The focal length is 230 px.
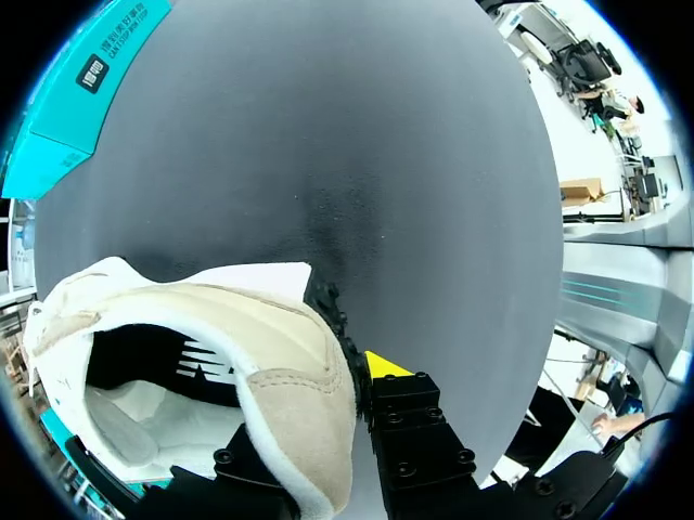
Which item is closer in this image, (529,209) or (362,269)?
(362,269)

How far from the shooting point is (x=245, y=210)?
16.9 centimetres

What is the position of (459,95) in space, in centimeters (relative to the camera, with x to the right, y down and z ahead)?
(12.9, -19.3, 18.2)

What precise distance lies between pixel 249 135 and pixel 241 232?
8.5cm

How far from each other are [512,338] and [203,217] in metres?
0.358

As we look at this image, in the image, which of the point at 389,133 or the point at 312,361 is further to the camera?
the point at 389,133

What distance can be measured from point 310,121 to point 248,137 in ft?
0.181

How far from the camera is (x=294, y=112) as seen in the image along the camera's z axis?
16.5cm

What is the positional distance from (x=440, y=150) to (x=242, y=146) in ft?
0.592

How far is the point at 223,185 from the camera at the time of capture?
16.4cm

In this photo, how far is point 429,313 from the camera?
0.650 ft

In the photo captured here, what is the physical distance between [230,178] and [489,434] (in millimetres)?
490

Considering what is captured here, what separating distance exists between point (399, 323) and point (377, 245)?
7.2 cm

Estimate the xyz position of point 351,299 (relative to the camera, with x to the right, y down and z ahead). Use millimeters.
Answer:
(5, 28, 187)

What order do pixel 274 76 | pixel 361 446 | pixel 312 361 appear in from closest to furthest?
pixel 312 361 < pixel 274 76 < pixel 361 446

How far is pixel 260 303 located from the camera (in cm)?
8.8

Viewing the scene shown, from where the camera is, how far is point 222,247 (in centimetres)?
16.9

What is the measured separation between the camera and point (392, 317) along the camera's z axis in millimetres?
194

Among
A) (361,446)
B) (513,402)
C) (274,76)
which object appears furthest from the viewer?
(513,402)

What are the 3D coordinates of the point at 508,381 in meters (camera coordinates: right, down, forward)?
(0.226, 0.162, 0.229)

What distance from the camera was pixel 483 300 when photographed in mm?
206

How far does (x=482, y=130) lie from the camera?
18.9 centimetres
